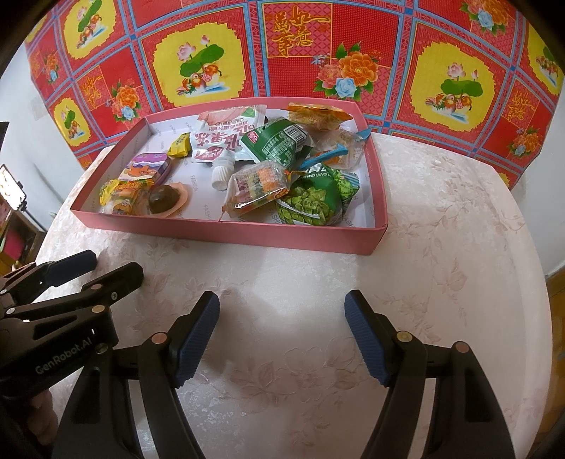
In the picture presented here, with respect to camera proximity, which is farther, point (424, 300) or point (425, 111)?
point (425, 111)

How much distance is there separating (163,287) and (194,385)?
2.73 inches

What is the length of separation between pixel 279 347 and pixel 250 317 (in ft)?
0.08

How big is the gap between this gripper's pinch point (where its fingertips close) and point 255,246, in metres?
0.04

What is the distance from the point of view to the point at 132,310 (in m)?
0.12

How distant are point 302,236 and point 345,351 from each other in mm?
71

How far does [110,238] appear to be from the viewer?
15.5cm

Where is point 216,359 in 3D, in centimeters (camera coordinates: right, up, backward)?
(-3.8, -7.1, -10.6)

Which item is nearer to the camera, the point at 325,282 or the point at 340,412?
the point at 340,412

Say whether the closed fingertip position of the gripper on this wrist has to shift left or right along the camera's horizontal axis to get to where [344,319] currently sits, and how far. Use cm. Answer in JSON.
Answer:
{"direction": "right", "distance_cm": 3.5}

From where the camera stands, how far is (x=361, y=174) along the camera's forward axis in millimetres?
171

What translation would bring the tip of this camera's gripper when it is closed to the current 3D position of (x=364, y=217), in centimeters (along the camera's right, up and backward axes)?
(5.9, 5.0, -2.2)

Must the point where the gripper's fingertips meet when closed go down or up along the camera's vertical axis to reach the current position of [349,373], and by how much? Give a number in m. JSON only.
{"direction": "down", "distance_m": 0.039}

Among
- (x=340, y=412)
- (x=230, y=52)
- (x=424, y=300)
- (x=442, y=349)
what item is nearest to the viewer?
(x=442, y=349)

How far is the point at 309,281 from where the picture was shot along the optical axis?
130mm

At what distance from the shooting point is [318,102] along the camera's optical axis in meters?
0.20

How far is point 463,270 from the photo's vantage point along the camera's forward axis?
0.12 m

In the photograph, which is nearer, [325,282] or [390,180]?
[325,282]

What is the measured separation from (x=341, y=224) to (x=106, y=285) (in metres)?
0.16

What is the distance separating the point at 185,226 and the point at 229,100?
6.87 inches

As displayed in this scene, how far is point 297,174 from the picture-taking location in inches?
5.54

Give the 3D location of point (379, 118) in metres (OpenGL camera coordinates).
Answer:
(0.113, 0.138, -0.208)

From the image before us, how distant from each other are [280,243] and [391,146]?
172 mm

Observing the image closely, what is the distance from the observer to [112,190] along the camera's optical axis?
0.530 feet

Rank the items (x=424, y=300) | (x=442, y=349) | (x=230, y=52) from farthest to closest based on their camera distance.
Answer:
(x=230, y=52)
(x=424, y=300)
(x=442, y=349)

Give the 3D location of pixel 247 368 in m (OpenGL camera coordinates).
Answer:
(-0.020, -0.074, -0.103)

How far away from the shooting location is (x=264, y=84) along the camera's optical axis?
0.20 m
